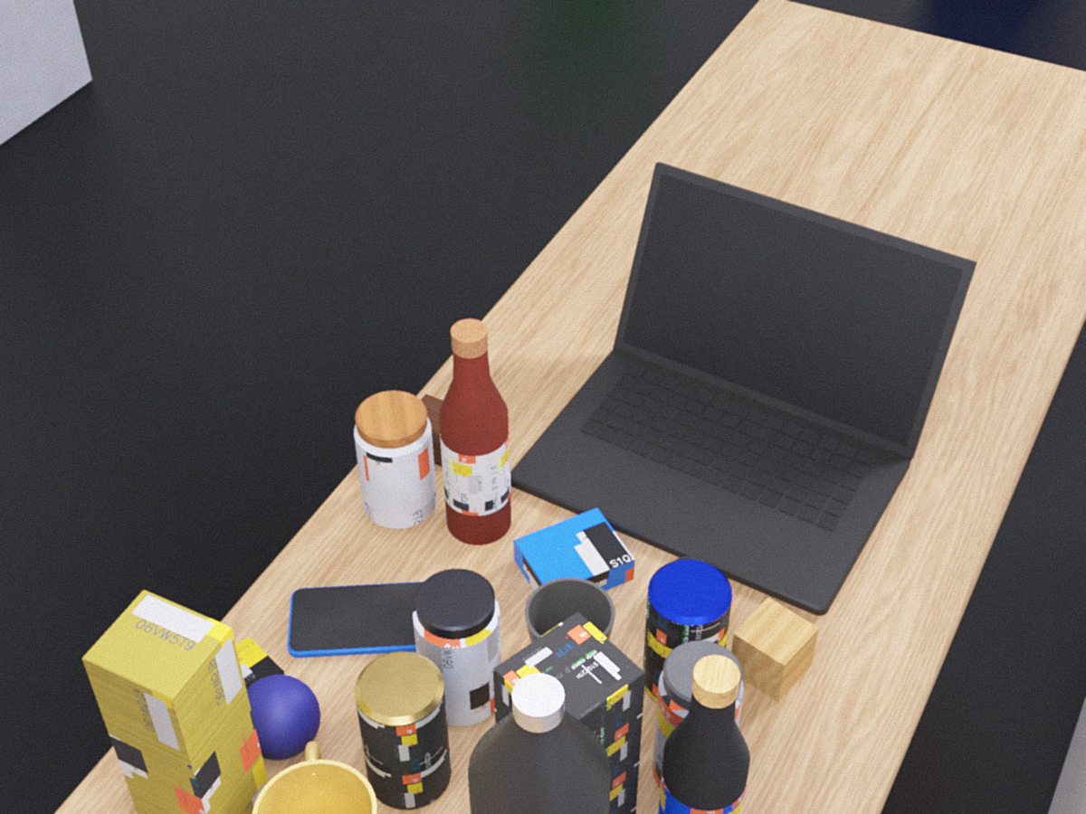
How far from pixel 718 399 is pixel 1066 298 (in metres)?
0.427

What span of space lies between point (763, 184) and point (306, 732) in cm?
91.4

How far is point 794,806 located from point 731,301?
1.684ft

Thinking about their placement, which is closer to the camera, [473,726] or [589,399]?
[473,726]

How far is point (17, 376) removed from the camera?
2.650 m

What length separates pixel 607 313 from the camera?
62.96 inches

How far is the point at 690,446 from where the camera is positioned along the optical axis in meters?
1.433

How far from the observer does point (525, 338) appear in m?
1.570

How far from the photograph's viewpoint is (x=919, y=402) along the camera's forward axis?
1403mm

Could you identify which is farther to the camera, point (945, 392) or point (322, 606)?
point (945, 392)

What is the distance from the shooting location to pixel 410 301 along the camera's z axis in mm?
2796

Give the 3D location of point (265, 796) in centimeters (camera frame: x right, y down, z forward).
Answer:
(-20.0, 28.0, 107.5)

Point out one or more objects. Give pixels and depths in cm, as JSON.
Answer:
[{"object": "ball", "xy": [283, 715], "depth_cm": 115.4}, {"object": "box", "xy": [177, 710], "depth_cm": 99.5}]

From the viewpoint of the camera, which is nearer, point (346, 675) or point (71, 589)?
point (346, 675)

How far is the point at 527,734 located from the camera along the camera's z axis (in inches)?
34.14

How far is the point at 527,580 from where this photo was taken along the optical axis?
132.8 centimetres

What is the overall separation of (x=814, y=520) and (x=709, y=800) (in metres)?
0.403

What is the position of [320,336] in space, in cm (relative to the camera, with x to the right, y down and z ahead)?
(-40.5, -13.0, 272.6)
